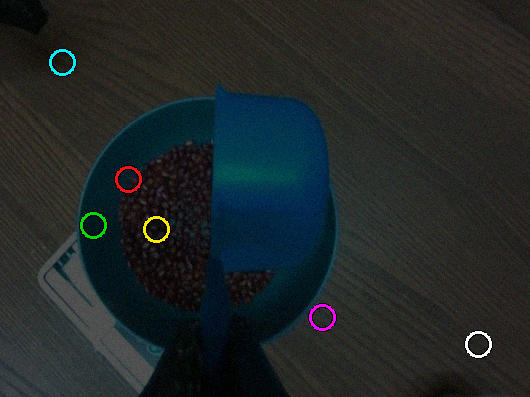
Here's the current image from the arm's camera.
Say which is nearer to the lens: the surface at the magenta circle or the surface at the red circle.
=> the surface at the red circle
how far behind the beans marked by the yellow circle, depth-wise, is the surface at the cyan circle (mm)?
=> around 71 mm
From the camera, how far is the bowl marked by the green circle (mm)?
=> around 248 mm
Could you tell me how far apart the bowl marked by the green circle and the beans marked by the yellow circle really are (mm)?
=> around 48 mm
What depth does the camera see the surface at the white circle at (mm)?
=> around 348 mm
